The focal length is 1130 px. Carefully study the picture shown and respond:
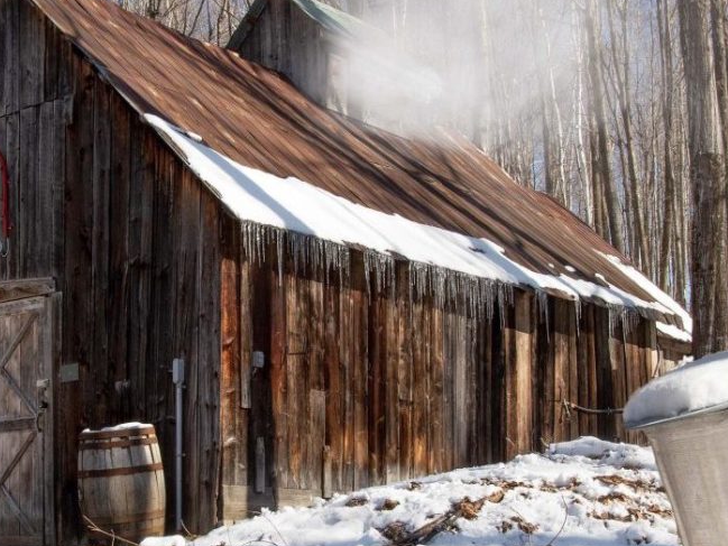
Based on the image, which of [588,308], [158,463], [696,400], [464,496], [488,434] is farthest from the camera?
[588,308]

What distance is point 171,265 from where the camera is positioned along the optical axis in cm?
1003

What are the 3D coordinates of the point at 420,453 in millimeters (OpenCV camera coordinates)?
(597, 1927, 12071)

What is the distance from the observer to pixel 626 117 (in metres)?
30.5

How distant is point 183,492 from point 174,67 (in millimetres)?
5385

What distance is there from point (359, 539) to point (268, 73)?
35.0 ft

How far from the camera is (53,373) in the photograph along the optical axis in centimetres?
1061

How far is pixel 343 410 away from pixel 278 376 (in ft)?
3.52

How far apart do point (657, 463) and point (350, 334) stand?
26.3 feet

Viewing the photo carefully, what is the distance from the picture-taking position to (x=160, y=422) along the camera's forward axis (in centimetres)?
991

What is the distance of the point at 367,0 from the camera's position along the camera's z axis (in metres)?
27.7

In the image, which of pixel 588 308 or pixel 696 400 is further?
pixel 588 308

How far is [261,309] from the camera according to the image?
1020 cm

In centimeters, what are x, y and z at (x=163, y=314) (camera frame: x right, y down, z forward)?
(-180, 37, 1005)

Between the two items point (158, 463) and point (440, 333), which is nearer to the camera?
point (158, 463)

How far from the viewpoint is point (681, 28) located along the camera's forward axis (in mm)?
12261

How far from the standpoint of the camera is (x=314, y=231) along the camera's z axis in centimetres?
990

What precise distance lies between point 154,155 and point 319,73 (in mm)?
6758

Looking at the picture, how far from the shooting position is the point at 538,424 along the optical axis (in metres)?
14.5

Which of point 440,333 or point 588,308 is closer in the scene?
point 440,333

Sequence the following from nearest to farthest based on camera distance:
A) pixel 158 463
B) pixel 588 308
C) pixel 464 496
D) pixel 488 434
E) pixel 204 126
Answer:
pixel 464 496 < pixel 158 463 < pixel 204 126 < pixel 488 434 < pixel 588 308

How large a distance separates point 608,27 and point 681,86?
2.84 meters

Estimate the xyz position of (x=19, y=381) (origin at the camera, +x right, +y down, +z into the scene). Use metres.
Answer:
(-3.38, 1.07, 10.93)
